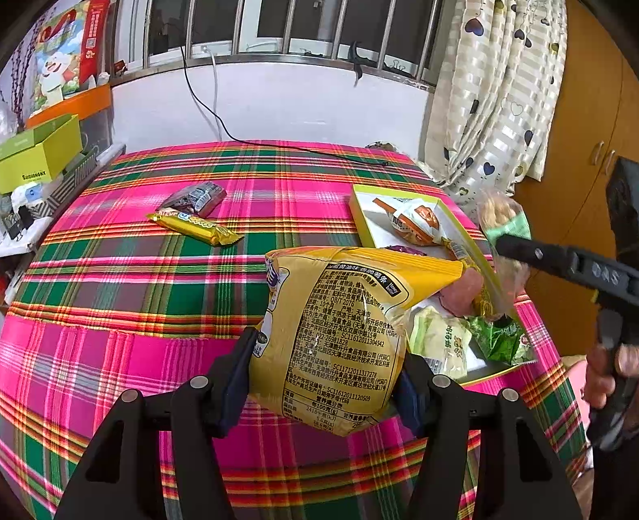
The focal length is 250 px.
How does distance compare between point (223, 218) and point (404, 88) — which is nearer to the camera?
point (223, 218)

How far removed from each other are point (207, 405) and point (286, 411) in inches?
1.20

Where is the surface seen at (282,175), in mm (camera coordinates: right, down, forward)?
(-62, -143, 403)

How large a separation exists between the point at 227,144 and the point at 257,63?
28.4 centimetres

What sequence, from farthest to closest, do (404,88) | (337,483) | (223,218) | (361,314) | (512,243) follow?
(404,88) → (223,218) → (512,243) → (337,483) → (361,314)

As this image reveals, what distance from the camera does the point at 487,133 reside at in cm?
60.5

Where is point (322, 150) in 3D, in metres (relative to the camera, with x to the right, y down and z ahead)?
(0.007, -0.245, 0.520)

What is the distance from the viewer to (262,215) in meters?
0.311

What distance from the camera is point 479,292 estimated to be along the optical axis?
212mm

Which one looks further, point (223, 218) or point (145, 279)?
point (223, 218)

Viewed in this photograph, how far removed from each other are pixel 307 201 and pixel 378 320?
29.1 centimetres

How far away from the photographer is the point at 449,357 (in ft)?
0.577

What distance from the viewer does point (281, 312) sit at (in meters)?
0.091

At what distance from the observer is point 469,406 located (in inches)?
2.40

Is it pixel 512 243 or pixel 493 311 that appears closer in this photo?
pixel 512 243

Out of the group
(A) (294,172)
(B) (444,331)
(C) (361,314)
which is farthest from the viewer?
(A) (294,172)

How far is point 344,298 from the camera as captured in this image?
8.4 cm

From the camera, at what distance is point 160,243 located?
0.822 feet

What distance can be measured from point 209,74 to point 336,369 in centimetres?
76.5

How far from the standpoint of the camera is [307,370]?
8.0cm

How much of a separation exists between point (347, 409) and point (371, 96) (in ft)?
2.600

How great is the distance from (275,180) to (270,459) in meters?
0.372

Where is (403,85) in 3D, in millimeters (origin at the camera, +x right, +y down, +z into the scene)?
(262, -543, 607)
